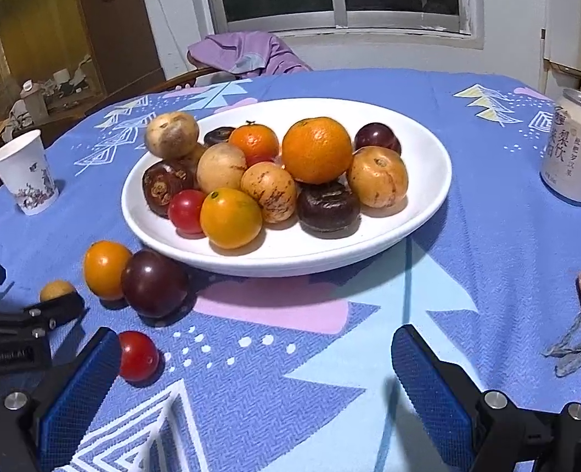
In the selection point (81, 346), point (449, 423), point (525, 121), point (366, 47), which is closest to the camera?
point (449, 423)

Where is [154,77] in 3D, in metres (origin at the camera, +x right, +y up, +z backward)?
(-0.585, 0.704, -1.289)

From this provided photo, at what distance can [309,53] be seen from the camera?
1238mm

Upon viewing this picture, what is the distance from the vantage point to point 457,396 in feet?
0.245

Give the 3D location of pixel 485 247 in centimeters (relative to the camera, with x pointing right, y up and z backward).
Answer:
(13.4, -0.8, -20.5)

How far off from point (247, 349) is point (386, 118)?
0.818 feet

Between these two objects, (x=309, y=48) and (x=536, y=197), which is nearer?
(x=536, y=197)

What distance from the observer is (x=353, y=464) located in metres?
0.119

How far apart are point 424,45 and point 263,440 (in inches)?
55.08

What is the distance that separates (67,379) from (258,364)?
10.4cm

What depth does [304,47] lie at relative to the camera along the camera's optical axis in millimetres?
1227

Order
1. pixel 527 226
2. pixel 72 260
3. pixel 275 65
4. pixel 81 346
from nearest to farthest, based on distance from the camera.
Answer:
pixel 81 346, pixel 527 226, pixel 72 260, pixel 275 65

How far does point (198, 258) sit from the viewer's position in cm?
16.9

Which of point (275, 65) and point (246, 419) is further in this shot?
point (275, 65)

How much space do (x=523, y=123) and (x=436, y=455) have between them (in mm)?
407

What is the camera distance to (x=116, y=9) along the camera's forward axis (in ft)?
3.161

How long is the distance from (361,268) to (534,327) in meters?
0.116

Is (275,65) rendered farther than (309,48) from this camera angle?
No

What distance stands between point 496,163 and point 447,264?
16.2cm

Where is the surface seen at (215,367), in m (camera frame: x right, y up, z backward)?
(-0.038, -0.069, -0.163)

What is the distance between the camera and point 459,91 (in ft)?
1.425

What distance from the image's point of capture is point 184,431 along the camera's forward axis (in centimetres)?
13.6

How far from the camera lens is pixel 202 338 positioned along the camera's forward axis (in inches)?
6.97
